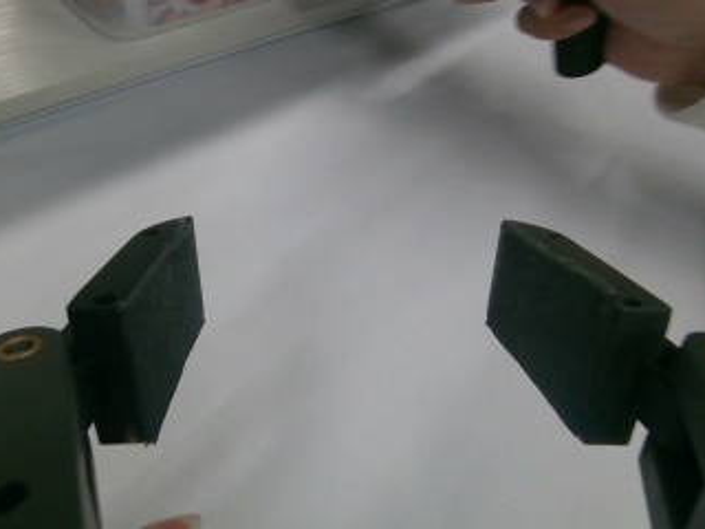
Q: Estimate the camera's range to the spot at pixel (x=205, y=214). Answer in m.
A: 0.19
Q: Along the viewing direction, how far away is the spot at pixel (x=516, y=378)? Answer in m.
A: 0.19
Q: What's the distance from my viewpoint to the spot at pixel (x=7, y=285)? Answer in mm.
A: 149
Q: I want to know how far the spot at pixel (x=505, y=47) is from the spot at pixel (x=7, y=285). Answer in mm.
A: 326
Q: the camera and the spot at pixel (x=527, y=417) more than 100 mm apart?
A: yes
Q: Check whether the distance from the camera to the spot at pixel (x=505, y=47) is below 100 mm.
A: no
